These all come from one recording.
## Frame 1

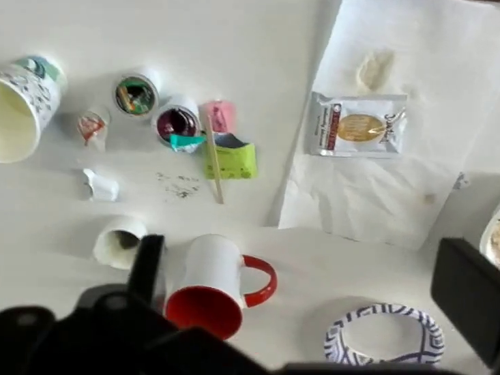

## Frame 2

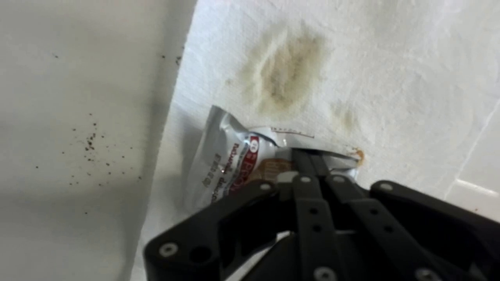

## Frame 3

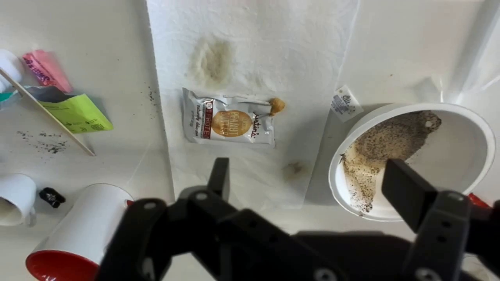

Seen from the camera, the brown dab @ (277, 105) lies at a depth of 303 mm.
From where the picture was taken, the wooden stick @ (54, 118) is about 302 mm away.
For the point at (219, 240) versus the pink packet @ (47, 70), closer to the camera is the point at (219, 240).
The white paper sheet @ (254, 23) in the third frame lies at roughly 259 mm from the camera.
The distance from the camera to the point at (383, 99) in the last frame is 301 mm.
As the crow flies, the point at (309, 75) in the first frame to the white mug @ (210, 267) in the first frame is 236 mm.
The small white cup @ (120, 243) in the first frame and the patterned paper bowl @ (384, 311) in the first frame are 351 mm apart.
